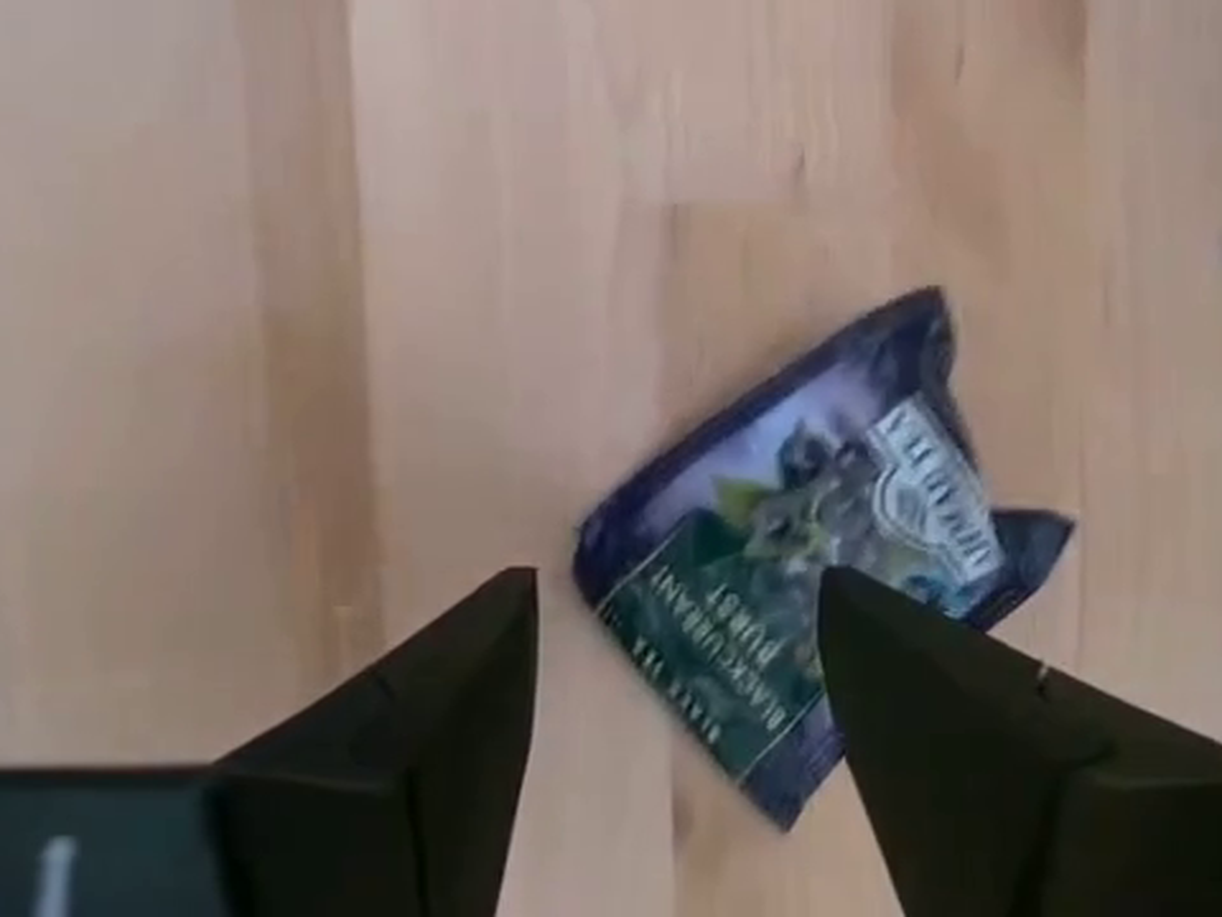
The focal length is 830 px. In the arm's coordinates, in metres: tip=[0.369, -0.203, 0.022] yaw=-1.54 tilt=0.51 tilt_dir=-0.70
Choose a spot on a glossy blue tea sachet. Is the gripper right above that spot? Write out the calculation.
Glossy blue tea sachet: pixel (823, 480)
Going straight down, the gripper lands at: (620, 589)
Gap right in the picture: about 0.033 m
Gap up in the picture: about 0.017 m
Picture right, in the arm's axes = (cos(yaw), sin(yaw)) = (cos(-1.54), sin(-1.54)) = (0.031, -1.000)
Picture up, in the arm's axes = (-sin(yaw), cos(yaw)) = (1.000, 0.031)
Move = gap right * picture right + gap up * picture up = 0.033 * (0.031, -1.000) + 0.017 * (1.000, 0.031) = (0.018, -0.032) m
New position = tip + move = (0.369, -0.203) + (0.018, -0.032) = (0.387, -0.235) m
Length of the move = sqrt(0.018^2 + (-0.032)^2) = 0.037 m
Lined up (within 0.02 m)? 0.037 >= 0.02, so no
